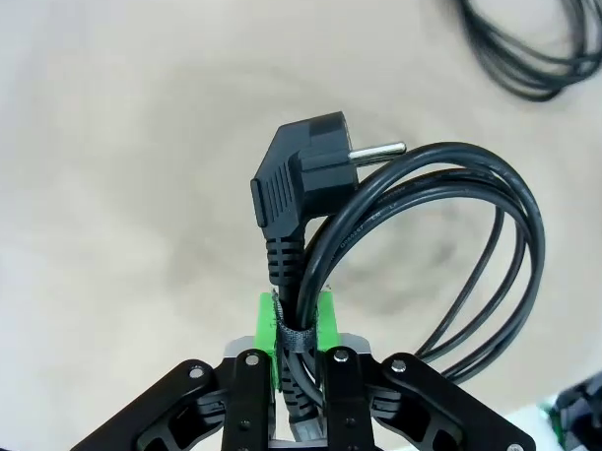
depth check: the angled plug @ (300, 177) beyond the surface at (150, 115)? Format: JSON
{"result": false}
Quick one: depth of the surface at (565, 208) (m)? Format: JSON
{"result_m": 0.241}
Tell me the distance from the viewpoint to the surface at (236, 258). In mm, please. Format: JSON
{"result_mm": 222}
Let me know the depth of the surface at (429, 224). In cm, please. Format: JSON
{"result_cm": 23.0}
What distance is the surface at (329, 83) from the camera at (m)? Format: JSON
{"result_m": 0.194}
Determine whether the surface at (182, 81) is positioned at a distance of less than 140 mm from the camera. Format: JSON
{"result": false}
